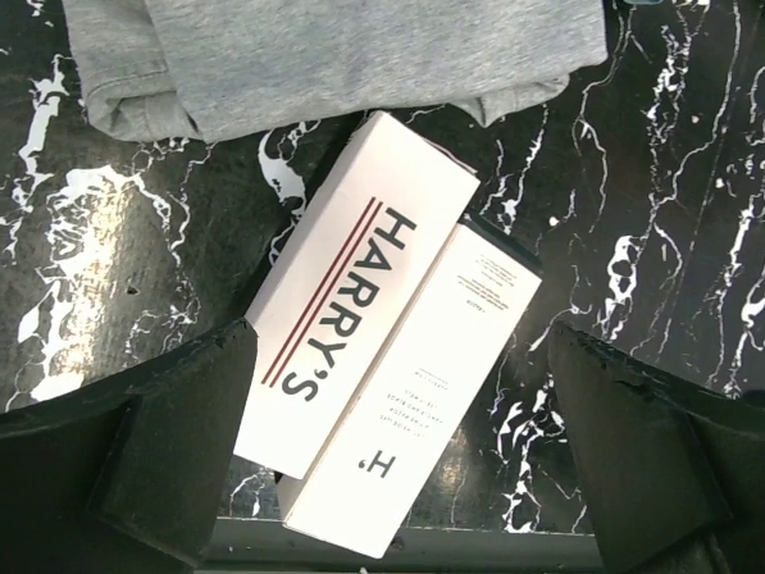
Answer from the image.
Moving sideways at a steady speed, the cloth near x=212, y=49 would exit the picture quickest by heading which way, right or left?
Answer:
Left
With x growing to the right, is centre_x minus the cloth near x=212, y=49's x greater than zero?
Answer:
Yes
